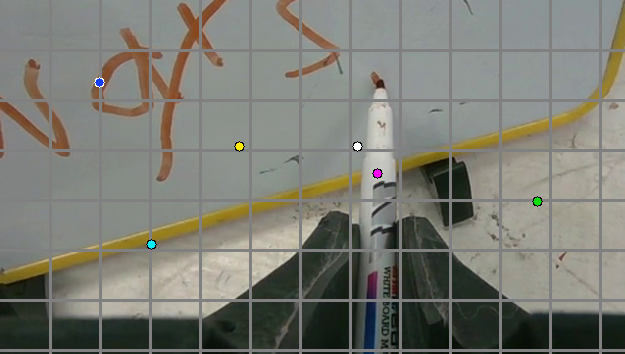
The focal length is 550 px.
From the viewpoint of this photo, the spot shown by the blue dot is 15.6 cm away.
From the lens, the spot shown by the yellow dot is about 18.0 cm away.
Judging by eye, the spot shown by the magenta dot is 15.0 cm from the camera.
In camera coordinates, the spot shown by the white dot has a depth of 19.1 cm.
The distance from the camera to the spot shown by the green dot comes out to 22.1 cm.
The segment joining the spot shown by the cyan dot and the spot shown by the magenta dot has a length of 10.7 cm.
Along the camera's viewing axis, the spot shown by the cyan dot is 21.8 cm out.
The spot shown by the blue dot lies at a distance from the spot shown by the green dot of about 17.0 cm.
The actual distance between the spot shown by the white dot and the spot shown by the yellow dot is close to 4.1 cm.
